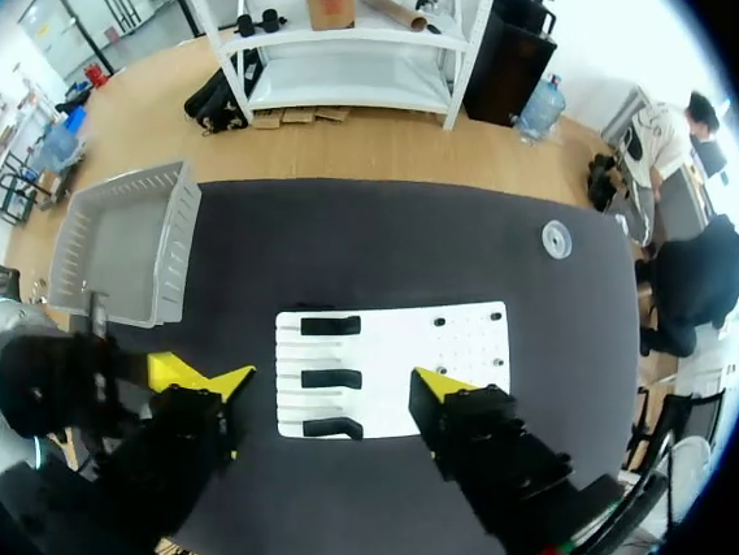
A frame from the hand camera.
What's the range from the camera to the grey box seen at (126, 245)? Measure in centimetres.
About 34.6 centimetres
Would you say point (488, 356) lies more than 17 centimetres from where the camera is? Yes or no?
Yes
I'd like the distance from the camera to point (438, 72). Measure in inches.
About 50.5 inches
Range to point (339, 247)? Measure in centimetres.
About 35.4 centimetres
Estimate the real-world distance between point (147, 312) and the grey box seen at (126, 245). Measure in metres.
About 0.146 metres
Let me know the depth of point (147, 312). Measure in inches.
About 12.7 inches
